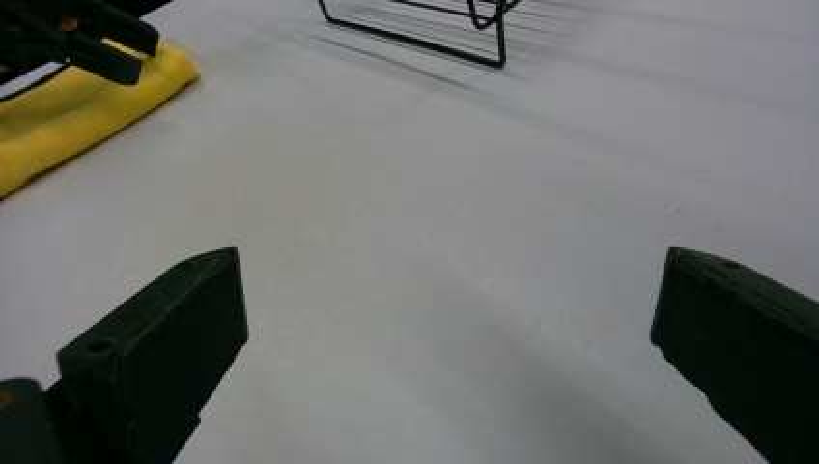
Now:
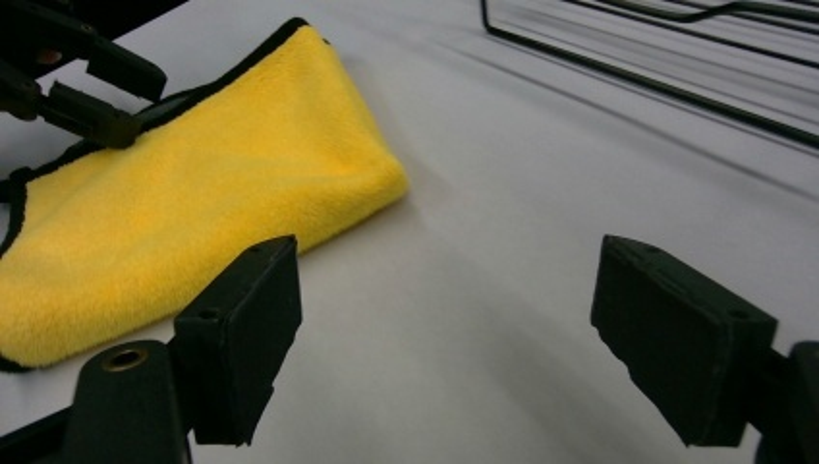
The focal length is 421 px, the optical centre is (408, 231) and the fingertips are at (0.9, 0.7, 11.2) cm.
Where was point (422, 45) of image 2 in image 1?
[286, 33]
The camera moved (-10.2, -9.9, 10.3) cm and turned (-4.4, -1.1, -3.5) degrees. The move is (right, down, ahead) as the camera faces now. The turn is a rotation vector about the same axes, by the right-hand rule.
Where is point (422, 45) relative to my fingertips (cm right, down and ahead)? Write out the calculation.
In image 1: (286, 33)
Lens distortion: small
Corrected for the turn = (286, 33) rotated by (4.4, 1.1, 3.5) degrees = (304, -14)
Parallax in x = 304 - 422 = -118 px
Pixels from centre = 304 - 408 = -104 px
Depth = (focal length * move right - pixels from centre * move ahead) / parallax = (421 * (-10.2) - (-104) * 10.3) / (-118) = (-4294.2 - (-1071.2)) / (-118) = -3223 / (-118) = 27.3 cm
Right of the camera = (x - centre x) * depth / focal length = (422 - 408) * 27.3 / 421 = 0.9 cm
Down from the camera = (y - centre y) * depth / focal length = (45 - 231) * 27.3 / 421 = -12.1 cm
Offset = (right, down, depth) - fingertips = (0.9, -12.1, 27.3) - (0.9, 0.7, 11.2) = (0.0, -12.8, 16.1) cm
Is that point where the fingertips would close? no
